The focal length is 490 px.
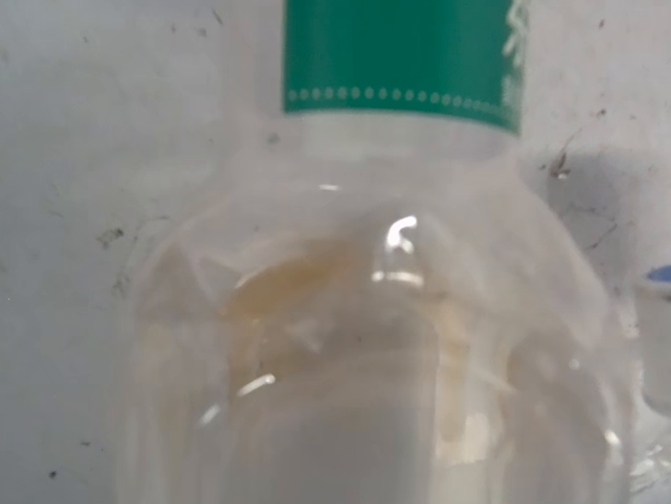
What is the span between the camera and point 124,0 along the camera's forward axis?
0.351 feet

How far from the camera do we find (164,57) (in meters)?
0.108

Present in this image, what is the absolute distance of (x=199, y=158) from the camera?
109 millimetres

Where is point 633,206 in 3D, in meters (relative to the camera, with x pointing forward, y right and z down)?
(0.117, 0.071, -0.010)

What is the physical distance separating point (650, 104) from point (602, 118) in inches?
0.50

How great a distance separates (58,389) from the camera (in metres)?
0.107

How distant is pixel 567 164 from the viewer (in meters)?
0.115

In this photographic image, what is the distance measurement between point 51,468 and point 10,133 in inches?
2.59

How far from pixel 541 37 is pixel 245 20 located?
0.214ft

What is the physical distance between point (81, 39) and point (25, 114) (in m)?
0.018

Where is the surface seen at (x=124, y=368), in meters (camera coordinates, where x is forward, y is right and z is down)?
(0.108, -0.045, 0.024)

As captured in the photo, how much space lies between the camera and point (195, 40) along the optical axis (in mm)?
108

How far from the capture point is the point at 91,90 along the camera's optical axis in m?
0.107

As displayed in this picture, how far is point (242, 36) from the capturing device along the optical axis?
109mm

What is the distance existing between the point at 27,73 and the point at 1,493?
0.269 feet

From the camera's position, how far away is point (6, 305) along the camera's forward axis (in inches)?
4.16

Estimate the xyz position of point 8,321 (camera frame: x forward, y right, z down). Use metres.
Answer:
(0.106, -0.068, 0.014)

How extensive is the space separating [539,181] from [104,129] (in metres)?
0.095
